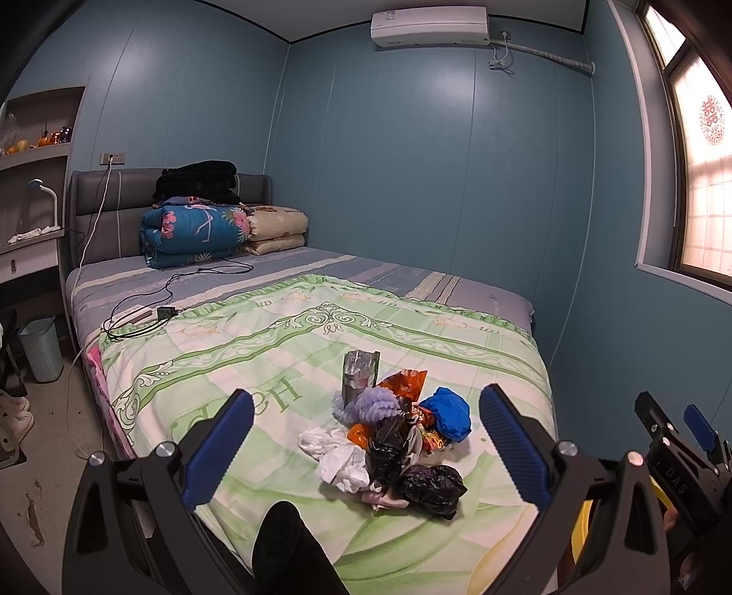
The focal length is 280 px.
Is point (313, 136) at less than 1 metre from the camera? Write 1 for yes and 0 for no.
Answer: 0
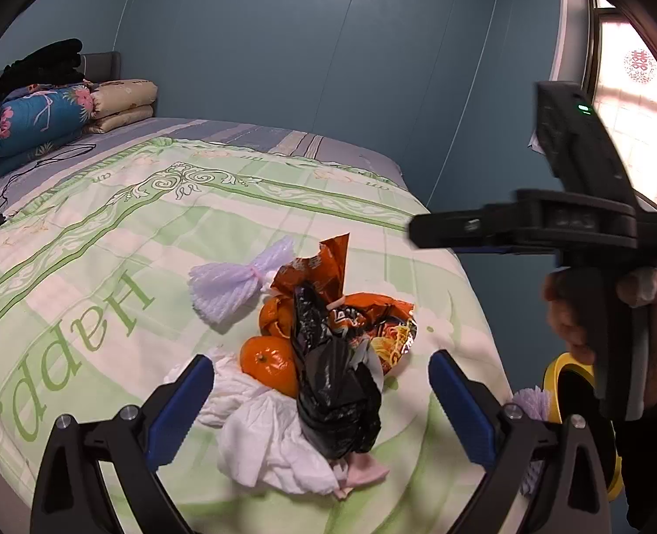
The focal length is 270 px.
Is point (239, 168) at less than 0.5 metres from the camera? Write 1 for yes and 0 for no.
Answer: 0
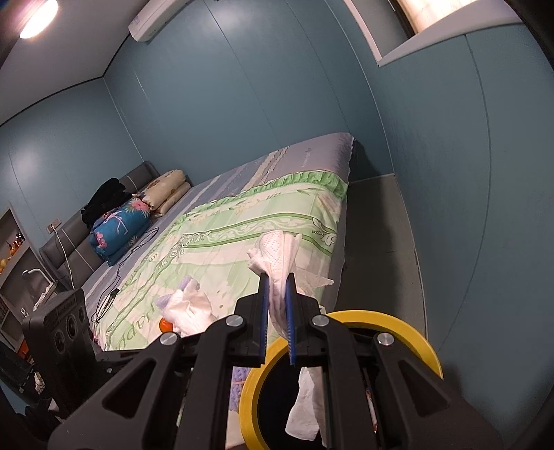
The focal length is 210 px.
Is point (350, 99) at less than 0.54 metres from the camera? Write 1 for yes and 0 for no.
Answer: 0
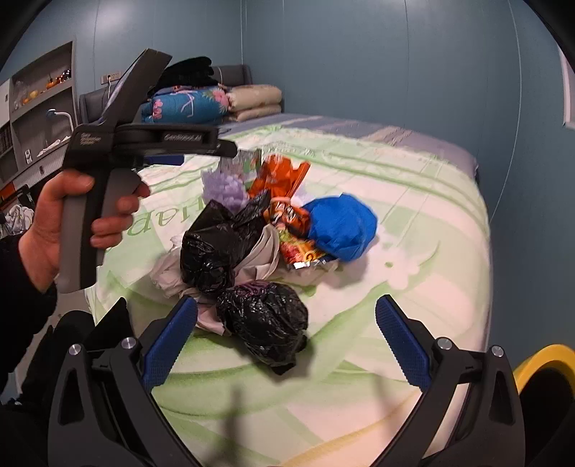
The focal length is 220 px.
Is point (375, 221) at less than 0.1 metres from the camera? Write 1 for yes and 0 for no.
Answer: 0
